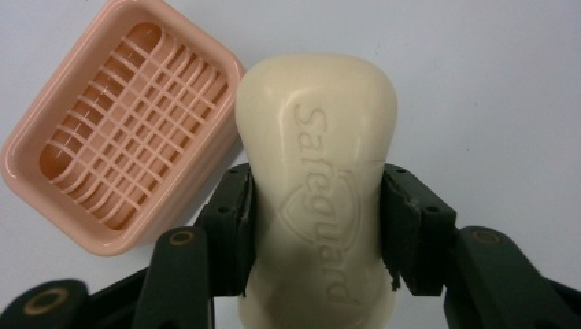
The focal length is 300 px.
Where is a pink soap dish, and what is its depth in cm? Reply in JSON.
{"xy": [124, 136], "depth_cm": 16.4}
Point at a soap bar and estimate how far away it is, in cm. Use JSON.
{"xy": [317, 103], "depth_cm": 7.9}
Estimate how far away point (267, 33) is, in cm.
17.4
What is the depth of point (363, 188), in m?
0.083
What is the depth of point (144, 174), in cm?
16.2
